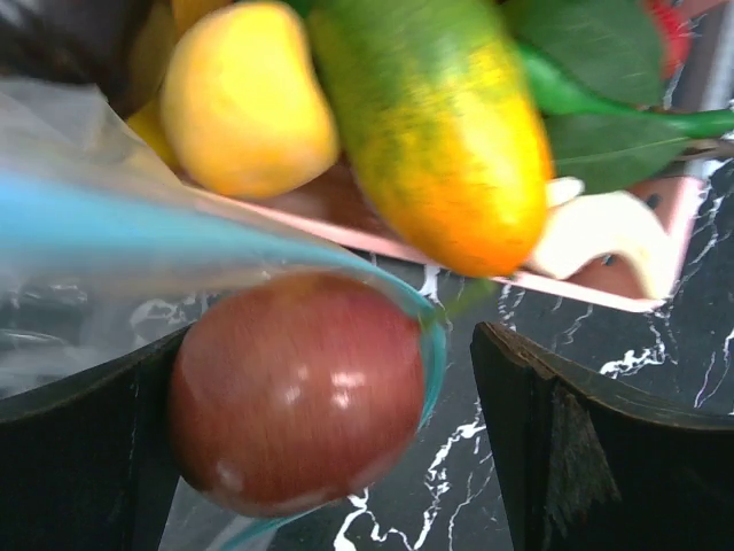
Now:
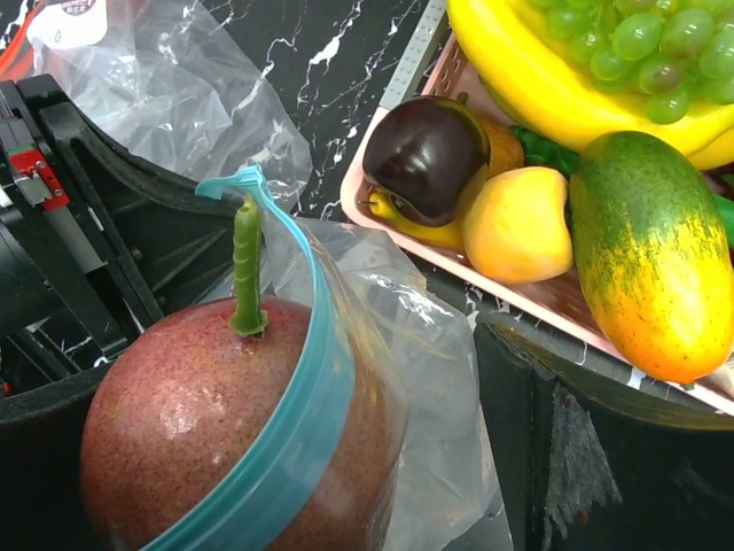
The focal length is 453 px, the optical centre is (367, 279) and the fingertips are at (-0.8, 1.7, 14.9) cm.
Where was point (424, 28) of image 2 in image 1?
out of view
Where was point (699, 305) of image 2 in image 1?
[515, 167]
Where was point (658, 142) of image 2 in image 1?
out of view
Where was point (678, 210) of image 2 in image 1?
[470, 30]
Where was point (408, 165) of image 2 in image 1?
out of view
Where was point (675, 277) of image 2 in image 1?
[482, 131]
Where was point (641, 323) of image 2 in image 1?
[454, 209]
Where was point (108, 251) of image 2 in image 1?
out of view
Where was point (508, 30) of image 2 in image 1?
out of view
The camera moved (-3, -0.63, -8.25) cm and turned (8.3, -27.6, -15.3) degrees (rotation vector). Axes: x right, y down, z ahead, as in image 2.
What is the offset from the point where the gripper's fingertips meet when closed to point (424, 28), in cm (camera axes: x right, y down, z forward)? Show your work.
In image 1: out of view, so can't triangulate
Estimated depth ≈ 24.9 cm
Right of the camera ≈ 3.2 cm
Down from the camera ≈ -14.0 cm
From the fingertips = (right, down, depth) - fingertips = (3.2, -14.0, 24.9) - (-0.8, 1.7, 14.9) = (4.0, -15.7, 10.0) cm
Between the fingers? no
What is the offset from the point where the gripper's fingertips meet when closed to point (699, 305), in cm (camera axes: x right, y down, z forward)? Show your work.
In image 1: (515, 167)
Lens distortion: small
Corrected for the turn = (515, 167) rotated by (-8.3, 27.6, 15.3) degrees = (848, 300)
Shift in x = 848 - 699 = 149 px
Pixels from centre = 848 - 367 = 481 px
Depth = (focal length · move right - pixels from centre · move ahead) / shift = (453 · (-3) - 481 · (-8.25)) / 149 = (-1359 - (-3968.25)) / 149 = 2609.25 / 149 = 17.5 cm
Right of the camera ≈ 13.0 cm
Down from the camera ≈ 1.0 cm
From the fingertips = (right, down, depth) - fingertips = (13.0, 1.0, 17.5) - (-0.8, 1.7, 14.9) = (13.8, -0.7, 2.6) cm
Between the fingers? no
